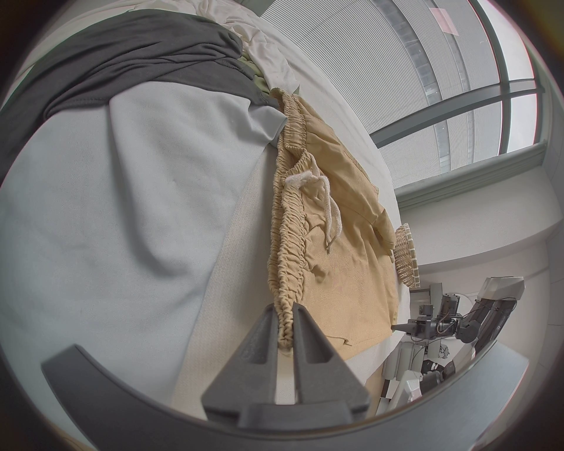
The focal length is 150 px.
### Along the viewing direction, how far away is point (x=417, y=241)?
About 148.5 centimeters

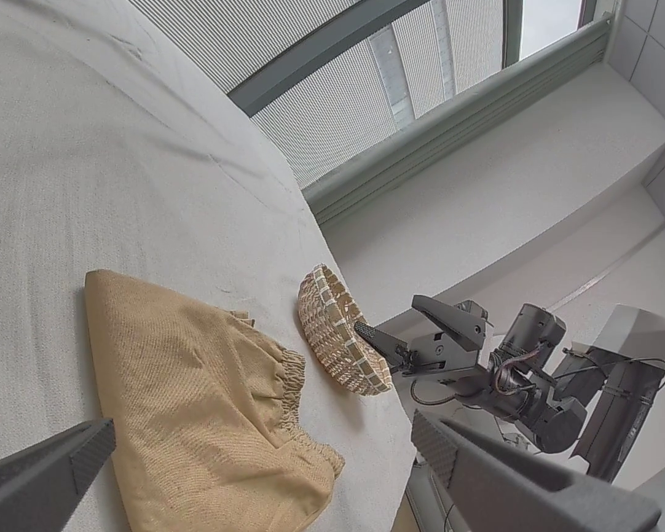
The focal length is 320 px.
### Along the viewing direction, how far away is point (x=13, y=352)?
About 12.3 centimeters

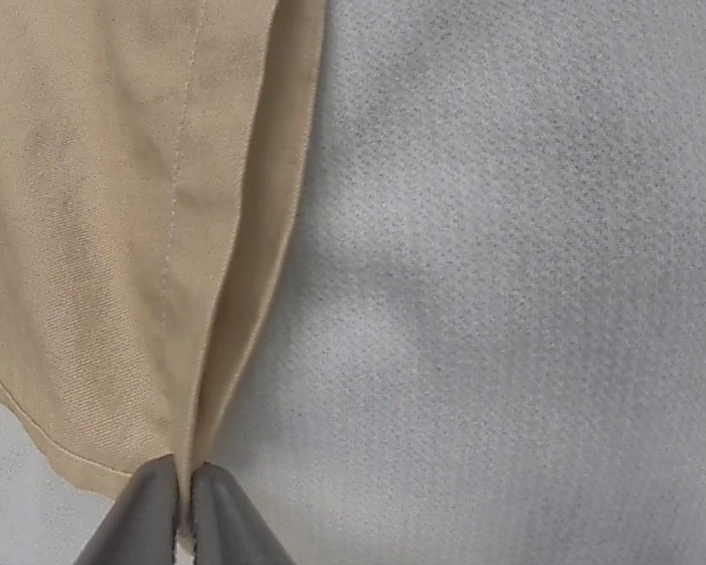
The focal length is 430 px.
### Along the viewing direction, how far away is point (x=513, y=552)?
About 9.5 centimeters

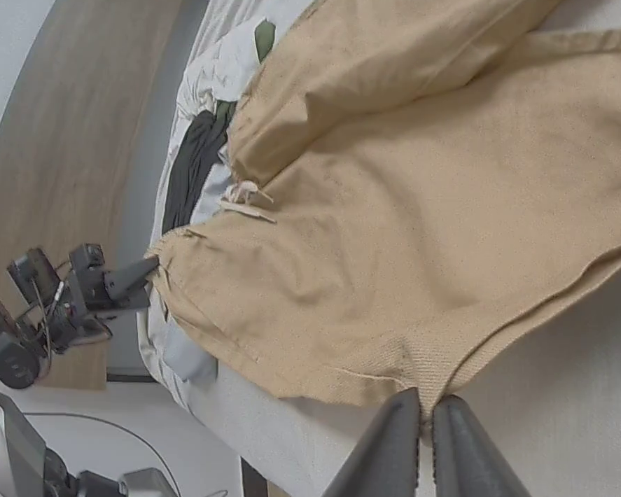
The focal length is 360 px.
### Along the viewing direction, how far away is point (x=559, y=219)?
About 14.8 centimeters

